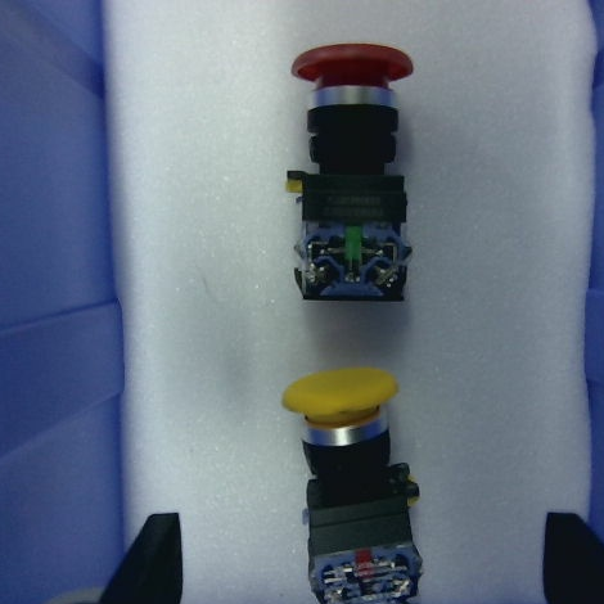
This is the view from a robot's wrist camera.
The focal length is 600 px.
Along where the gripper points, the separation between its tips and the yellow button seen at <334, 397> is 3.7 cm.
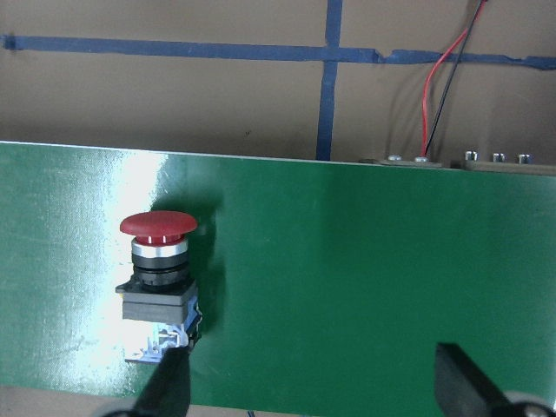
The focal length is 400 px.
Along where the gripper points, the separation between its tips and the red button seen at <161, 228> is 4.6 cm.
